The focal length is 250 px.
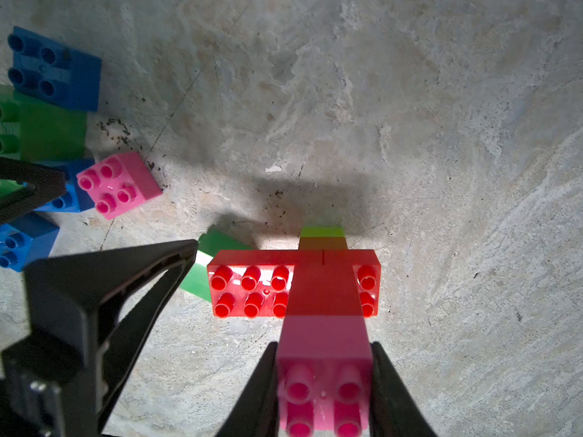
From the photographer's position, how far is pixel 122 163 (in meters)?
0.17

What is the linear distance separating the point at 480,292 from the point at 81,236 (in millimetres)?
323

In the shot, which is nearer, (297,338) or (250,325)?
(297,338)

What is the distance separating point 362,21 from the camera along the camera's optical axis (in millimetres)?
146

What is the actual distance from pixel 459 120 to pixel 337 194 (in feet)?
0.31

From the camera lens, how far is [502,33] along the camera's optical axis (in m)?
0.14

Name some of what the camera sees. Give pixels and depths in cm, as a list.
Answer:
- red oblong brick (251,288): 13.7 cm
- pink brick (324,339): 8.5 cm
- lime brick (322,231): 18.1 cm

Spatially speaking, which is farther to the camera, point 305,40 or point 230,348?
point 230,348

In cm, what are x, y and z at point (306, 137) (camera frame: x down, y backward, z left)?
(-5.2, -16.9, -1.1)

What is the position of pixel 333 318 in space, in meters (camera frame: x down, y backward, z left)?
(0.036, -0.094, -0.017)

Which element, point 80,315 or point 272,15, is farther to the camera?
point 272,15

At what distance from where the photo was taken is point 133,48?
0.16m

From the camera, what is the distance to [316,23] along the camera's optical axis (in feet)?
0.49

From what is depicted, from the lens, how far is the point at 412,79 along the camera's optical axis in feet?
0.50

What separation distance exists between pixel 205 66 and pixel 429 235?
0.630ft

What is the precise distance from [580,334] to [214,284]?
318mm

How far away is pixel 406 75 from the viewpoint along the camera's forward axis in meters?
0.15

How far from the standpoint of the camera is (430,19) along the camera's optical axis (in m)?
0.14
